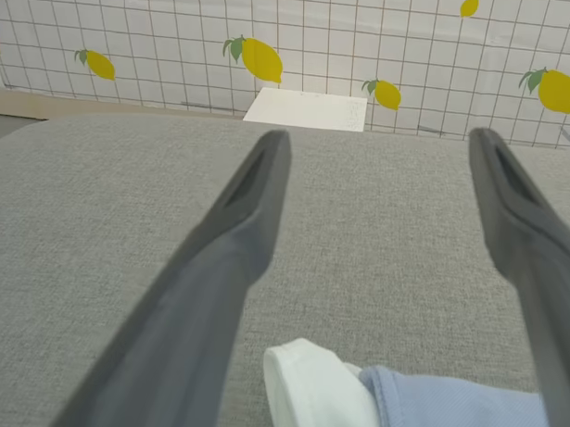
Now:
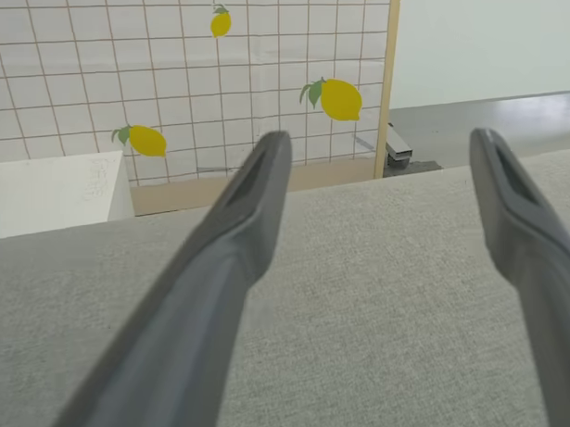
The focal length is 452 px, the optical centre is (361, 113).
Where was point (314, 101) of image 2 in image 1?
[532, 88]
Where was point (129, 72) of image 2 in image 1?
[387, 36]
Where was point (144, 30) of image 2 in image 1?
[408, 3]
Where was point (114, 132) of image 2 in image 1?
[365, 83]
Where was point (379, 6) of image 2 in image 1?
out of view
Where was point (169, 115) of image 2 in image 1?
[408, 77]
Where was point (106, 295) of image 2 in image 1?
[451, 174]
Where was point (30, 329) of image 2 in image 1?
[411, 180]
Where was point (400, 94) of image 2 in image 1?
out of view
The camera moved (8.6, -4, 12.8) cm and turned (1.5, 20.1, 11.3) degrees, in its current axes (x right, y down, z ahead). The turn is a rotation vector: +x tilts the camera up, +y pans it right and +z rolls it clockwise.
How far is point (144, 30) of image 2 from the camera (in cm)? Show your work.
Same point in image 1: (408, 3)
Lens distortion: small
Without the rotation = (408, 3) rotated by (-1.5, -20.1, -11.3) degrees = (226, 21)
Parallax in x = 226 − 144 = 82 px
Pixels from centre = 226 − 361 = -135 px
Depth = (focal length × move right − pixels from centre × move ahead) / parallax = (452 × 8.6 − (-135) × 12.8) / 82 = (3887.2 − (-1728)) / 82 = 5615.2 / 82 = 68.5 cm
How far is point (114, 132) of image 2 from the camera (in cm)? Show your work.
Same point in image 1: (365, 83)
Lens distortion: small
Without the rotation = (365, 83) rotated by (-1.5, -20.1, -11.3) degrees = (196, 110)
Parallax in x = 196 − 114 = 82 px
Pixels from centre = 196 − 361 = -165 px
Depth = (focal length × move right − pixels from centre × move ahead) / parallax = (452 × 8.6 − (-165) × 12.8) / 82 = (3887.2 − (-2112)) / 82 = 5999.2 / 82 = 73.2 cm
